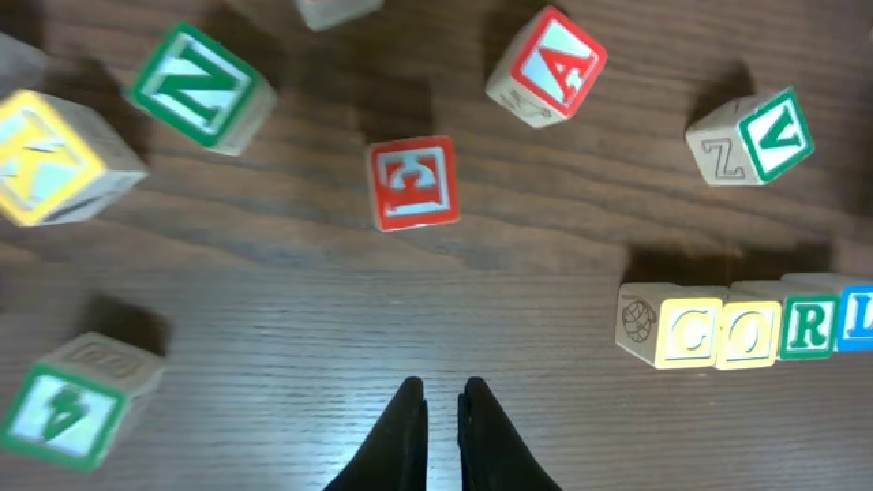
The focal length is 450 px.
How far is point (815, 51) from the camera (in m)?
0.21
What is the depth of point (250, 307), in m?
0.18
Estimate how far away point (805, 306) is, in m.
0.19
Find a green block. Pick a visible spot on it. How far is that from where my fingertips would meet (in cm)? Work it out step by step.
Where the fingertips would meet: pixel (435, 402), depth ≈ 9.5 cm
Green block: pixel (198, 87), depth ≈ 13.6 cm
Forward = object depth - fingertip depth = 13.6 - 9.5 = 4.1 cm
Right of the fingertips ≈ -7.4 cm
Down from the fingertips ≈ -8.3 cm
Distance = √(forward² + right² + down²) = √(4.1² + (-7.4)² + (-8.3)²) = 11.9 cm
